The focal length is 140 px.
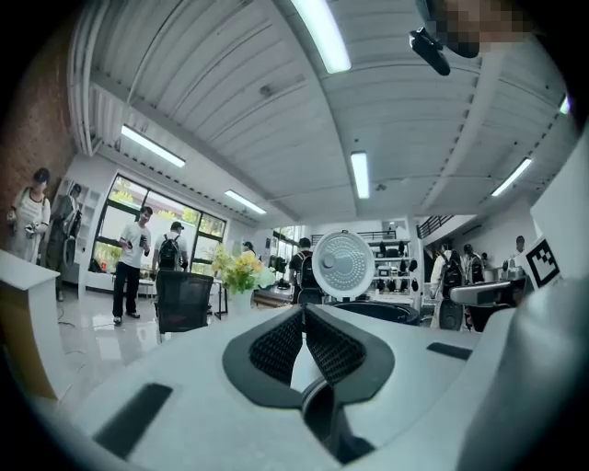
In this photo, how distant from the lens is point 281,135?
172.6 cm

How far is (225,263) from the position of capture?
381mm

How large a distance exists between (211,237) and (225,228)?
1.931ft

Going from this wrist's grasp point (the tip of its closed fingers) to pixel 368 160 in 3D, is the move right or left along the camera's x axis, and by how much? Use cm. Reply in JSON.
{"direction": "right", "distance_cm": 112.6}

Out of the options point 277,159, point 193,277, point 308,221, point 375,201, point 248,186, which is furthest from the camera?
point 308,221

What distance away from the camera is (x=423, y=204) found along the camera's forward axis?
2.931m

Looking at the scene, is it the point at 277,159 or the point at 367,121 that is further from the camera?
the point at 277,159

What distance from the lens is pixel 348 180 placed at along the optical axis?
94.84 inches

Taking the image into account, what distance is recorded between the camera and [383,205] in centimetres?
339.0

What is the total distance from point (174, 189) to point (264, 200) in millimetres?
2390

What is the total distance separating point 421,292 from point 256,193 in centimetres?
436.8

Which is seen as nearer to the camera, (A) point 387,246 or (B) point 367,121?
(B) point 367,121

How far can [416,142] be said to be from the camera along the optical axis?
1.440 meters

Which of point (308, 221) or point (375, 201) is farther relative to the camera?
point (308, 221)

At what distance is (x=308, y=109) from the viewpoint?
1315 mm

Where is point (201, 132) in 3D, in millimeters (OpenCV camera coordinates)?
(-1495, -1551, 1554)

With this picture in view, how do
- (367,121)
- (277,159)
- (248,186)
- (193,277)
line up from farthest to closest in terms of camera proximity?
(248,186)
(277,159)
(367,121)
(193,277)

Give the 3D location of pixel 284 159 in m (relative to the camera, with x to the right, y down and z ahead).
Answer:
(-0.260, -1.296, 2.198)

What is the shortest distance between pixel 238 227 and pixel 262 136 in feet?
11.596

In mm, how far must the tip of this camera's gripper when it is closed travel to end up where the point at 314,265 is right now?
373

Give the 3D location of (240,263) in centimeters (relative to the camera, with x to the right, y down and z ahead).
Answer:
(-16.3, 7.8, 36.1)

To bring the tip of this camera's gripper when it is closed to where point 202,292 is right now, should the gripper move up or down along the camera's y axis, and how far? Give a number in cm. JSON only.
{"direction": "down", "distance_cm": 46.4}

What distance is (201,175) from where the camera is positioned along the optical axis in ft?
8.400

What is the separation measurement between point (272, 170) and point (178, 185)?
2.619m

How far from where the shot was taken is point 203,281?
1.068 metres

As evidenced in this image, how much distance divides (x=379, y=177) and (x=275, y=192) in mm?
2313

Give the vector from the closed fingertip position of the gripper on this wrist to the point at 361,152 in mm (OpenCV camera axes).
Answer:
(762, -1104, 1413)
